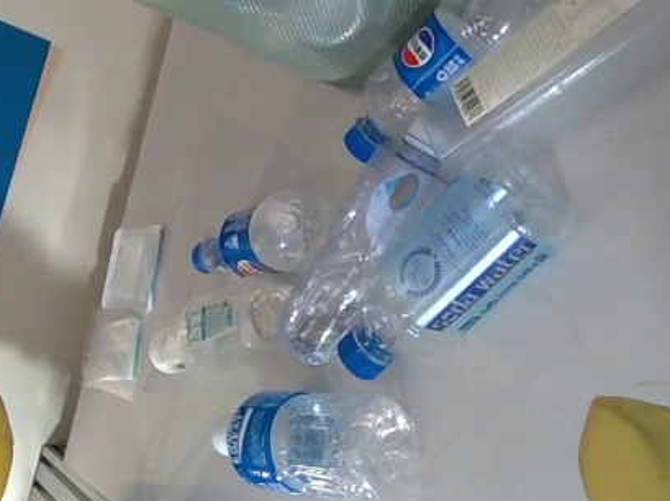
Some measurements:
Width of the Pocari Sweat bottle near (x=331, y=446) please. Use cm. 6.2 cm
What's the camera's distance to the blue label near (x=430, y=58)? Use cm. It's about 40.3 cm away.
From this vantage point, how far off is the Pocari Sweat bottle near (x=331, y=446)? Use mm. 410 mm.
